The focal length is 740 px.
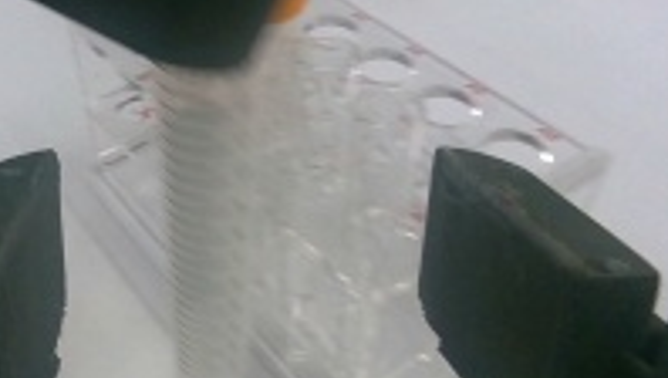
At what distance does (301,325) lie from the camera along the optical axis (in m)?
0.216

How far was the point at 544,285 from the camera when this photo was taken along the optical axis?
8.3 cm

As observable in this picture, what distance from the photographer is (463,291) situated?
98 mm

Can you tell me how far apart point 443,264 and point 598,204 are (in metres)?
0.207

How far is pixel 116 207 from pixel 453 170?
7.81 inches

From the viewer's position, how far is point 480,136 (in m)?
0.207

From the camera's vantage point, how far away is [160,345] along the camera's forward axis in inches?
9.08

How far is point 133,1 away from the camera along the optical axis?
0.256ft

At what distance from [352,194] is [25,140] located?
174mm

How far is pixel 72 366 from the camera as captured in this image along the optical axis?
0.222 meters

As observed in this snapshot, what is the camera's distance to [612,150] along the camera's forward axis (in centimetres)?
31.3

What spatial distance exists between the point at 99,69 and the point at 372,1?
182mm

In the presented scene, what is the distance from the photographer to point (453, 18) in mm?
375

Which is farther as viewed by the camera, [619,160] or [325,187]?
[619,160]

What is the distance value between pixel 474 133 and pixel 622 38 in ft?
0.633

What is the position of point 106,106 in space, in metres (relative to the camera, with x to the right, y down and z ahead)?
(-0.082, -0.030, 0.257)

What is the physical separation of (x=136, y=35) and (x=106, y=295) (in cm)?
17.9

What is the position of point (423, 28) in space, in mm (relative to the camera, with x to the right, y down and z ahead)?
(41, -76, 368)

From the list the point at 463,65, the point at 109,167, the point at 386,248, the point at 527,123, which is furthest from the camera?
the point at 463,65

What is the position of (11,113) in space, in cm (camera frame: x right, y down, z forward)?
(-14.2, -3.4, 30.6)

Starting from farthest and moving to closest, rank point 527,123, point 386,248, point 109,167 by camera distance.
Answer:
1. point 109,167
2. point 527,123
3. point 386,248

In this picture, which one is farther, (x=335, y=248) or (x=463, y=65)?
(x=463, y=65)
